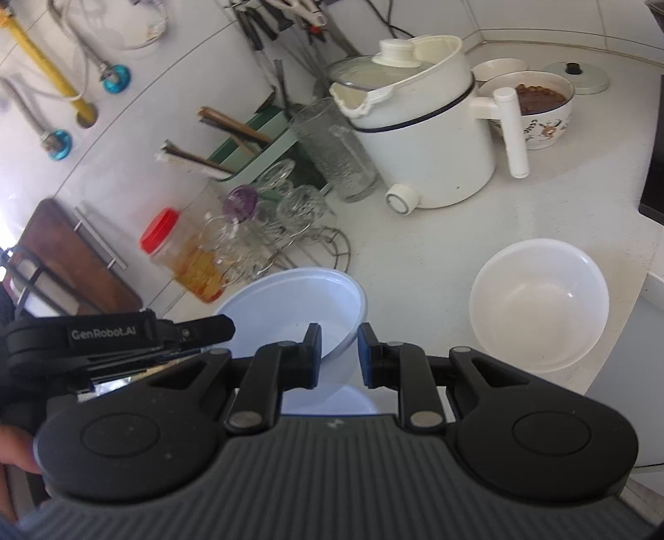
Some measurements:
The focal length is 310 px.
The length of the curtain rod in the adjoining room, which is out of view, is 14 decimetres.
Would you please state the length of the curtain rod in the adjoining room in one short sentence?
The curtain rod is 14 decimetres long.
what is distance of pixel (526, 214) to the camera
[cm]
about 29.8 cm
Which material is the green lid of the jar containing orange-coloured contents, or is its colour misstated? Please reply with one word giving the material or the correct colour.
Red.
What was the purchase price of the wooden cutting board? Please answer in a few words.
The photo cannot tell.
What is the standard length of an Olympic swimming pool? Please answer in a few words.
Fifty metres.
depth from camera for the white bowl near (540, 303)
[cm]
about 23.3 cm
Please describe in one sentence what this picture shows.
The picture shows a black gripper above a kitchen counter that holds bowls, glassware, a jar, utensils and a white lidded pot.
